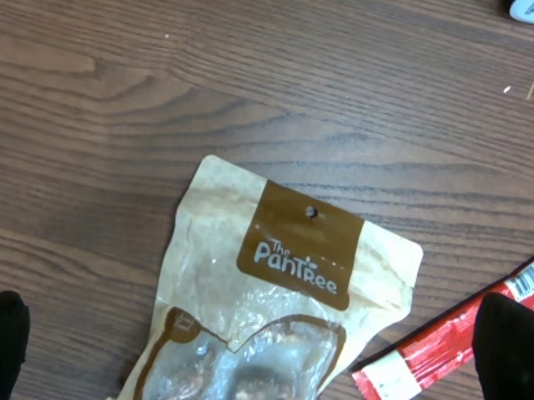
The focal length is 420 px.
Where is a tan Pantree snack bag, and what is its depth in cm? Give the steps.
Position in the image: (286, 282)
Edges: (160, 275), (368, 341)
Apparent size = sqrt((368 - 160)^2 + (341 - 275)^2) = 218 px
Real size: about 13.6 cm
Distance from the camera = focal length * real size / apparent size = 420 * 13.6 / 218 = 26.2 cm
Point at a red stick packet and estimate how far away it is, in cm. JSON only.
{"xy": [428, 355], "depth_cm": 26.6}
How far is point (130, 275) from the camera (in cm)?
27.4
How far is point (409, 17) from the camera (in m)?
0.293
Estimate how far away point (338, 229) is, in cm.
27.2
